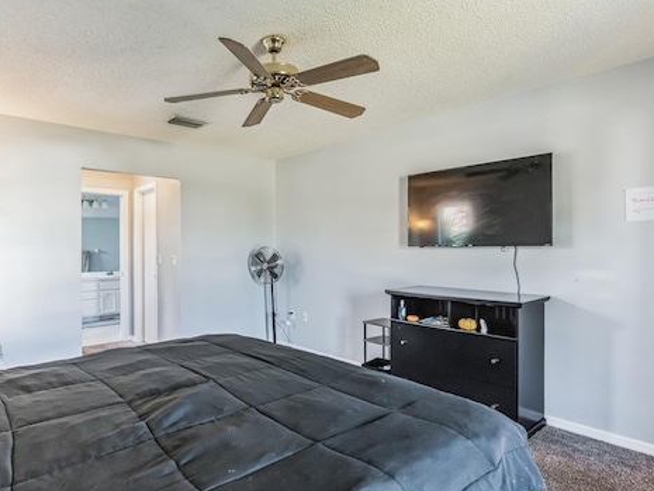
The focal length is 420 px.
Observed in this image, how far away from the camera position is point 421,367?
321 centimetres

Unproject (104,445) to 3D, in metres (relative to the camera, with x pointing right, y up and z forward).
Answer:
(-0.63, -0.56, 1.11)

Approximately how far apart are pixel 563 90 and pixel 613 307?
149 cm

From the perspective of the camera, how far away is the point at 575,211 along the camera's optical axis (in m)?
3.02

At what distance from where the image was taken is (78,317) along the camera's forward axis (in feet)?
11.9

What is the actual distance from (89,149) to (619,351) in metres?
4.46

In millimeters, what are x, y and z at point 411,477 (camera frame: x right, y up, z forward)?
(206, -584, 1081)

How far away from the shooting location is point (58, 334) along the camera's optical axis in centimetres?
352

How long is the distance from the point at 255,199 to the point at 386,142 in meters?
1.81

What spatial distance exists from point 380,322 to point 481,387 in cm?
103

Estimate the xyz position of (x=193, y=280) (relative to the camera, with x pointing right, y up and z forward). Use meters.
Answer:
(-1.51, -0.39, 4.51)

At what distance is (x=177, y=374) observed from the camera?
5.63ft

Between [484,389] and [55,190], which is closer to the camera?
[484,389]

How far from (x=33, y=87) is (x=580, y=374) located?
13.9 ft

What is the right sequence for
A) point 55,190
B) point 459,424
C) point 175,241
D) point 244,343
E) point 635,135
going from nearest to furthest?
point 459,424, point 244,343, point 635,135, point 55,190, point 175,241

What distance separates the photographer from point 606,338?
2901 mm

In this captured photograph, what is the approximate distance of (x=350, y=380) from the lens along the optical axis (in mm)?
1740

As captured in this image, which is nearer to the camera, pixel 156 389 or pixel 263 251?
pixel 156 389

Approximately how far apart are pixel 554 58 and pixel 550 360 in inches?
78.5

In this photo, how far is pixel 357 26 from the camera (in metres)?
2.17

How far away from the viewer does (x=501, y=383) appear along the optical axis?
9.28 feet

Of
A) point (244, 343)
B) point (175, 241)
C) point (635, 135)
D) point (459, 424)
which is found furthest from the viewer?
point (175, 241)
